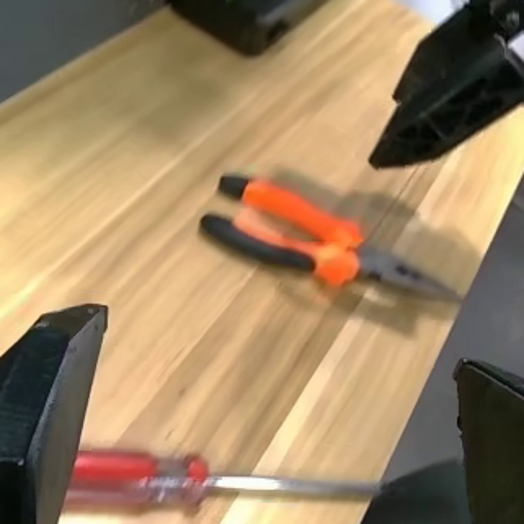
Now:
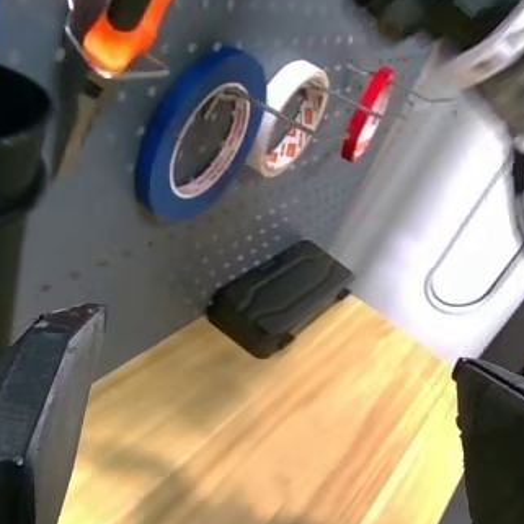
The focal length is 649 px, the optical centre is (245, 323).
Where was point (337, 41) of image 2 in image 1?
out of view
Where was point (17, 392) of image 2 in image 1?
on the gripper
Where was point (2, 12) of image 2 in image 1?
out of view
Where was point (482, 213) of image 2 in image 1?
out of view
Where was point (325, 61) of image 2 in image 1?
out of view
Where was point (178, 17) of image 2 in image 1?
out of view
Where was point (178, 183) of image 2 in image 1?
out of view
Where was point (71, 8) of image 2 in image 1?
out of view
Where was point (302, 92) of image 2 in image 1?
out of view
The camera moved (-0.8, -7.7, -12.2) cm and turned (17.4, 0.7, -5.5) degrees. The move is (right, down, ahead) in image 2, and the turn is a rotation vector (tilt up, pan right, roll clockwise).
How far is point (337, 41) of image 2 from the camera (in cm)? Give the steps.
In image 1: out of view, so can't triangulate
Estimated depth ≈ 52.4 cm
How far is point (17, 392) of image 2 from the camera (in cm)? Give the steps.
In image 1: it moves with the camera, so can't triangulate
Estimated depth ≈ 8.8 cm
